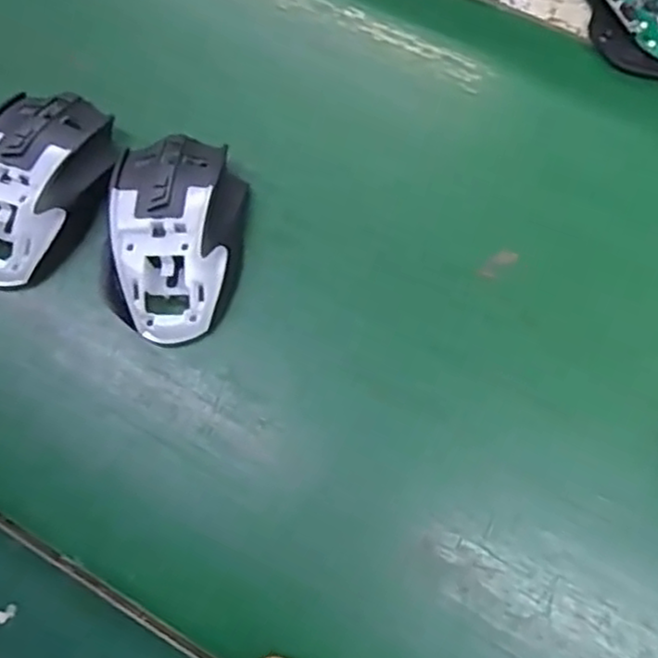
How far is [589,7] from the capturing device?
431 millimetres

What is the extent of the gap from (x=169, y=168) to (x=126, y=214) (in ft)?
0.114

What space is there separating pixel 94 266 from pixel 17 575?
0.523ft

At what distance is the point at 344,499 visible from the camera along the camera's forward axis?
464 mm

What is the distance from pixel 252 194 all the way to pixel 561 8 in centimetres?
22.9

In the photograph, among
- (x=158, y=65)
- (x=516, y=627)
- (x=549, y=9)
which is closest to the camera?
(x=516, y=627)

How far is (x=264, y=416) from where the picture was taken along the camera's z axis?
1.208 feet

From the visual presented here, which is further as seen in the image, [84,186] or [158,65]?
[158,65]

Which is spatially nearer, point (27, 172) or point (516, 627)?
point (516, 627)

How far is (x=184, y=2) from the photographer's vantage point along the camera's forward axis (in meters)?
0.620

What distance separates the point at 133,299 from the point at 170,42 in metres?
0.384

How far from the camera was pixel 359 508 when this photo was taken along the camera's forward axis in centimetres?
46.8

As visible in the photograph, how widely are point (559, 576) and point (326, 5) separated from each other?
14.02 inches

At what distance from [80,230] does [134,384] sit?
0.312ft

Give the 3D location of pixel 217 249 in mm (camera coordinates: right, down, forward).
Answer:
(-58, -42, 368)

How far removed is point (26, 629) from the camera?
344 millimetres

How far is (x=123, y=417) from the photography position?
374 millimetres

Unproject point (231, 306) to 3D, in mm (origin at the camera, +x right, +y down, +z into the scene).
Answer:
(-54, -13, 394)

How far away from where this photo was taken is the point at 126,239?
0.364m

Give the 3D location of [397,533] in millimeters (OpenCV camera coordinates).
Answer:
(46, 137, 487)

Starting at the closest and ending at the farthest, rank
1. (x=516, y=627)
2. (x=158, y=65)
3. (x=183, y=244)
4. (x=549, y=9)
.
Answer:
(x=516, y=627) < (x=183, y=244) < (x=549, y=9) < (x=158, y=65)

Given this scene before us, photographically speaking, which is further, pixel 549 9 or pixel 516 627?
pixel 549 9

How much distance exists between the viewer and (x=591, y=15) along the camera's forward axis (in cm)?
43.1
